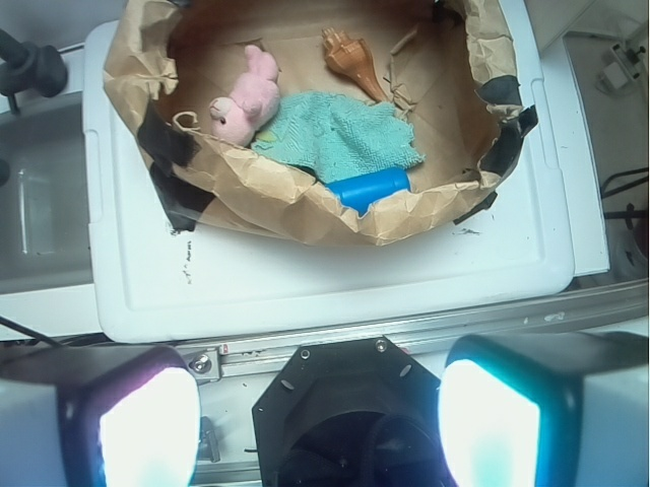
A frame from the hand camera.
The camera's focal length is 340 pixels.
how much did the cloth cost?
Can't tell from the photo.
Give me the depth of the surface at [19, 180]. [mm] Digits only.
313
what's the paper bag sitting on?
It's sitting on a white plastic lid or tray.
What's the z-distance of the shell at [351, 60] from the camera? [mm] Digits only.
282
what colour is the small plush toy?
The plush toy is pink.
